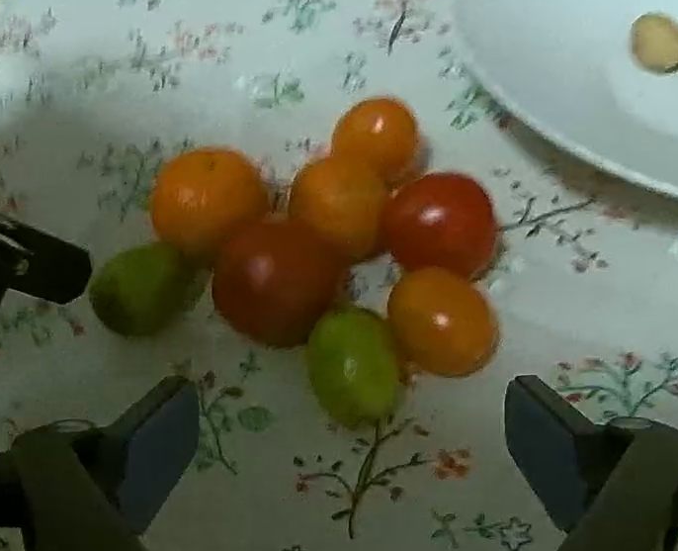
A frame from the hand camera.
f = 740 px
Give me the depth of the point at (562,208). Answer in cm.
26.4
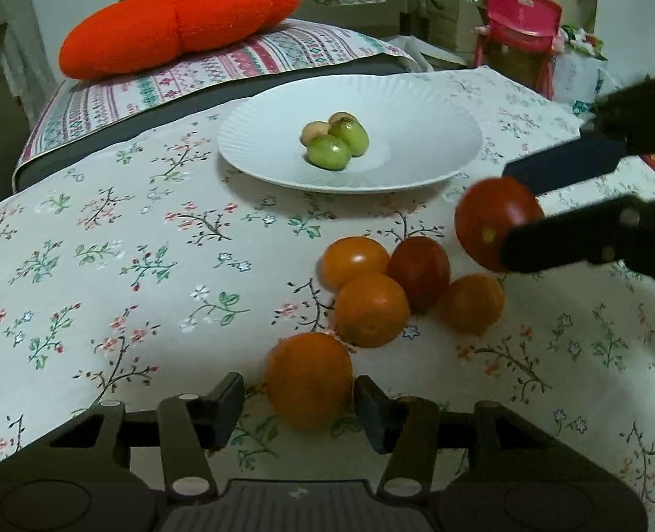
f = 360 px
Give me the depth of the point at (333,19). Answer in cm.
171.1
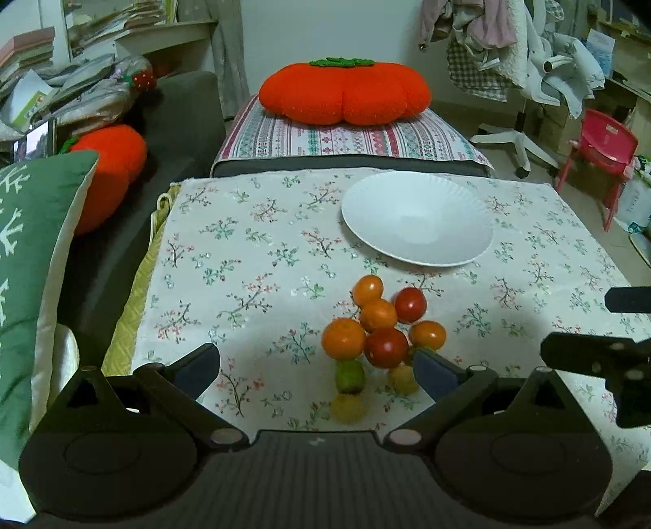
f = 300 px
Give me the depth of the point at (261,23). Answer in cm.
140.2
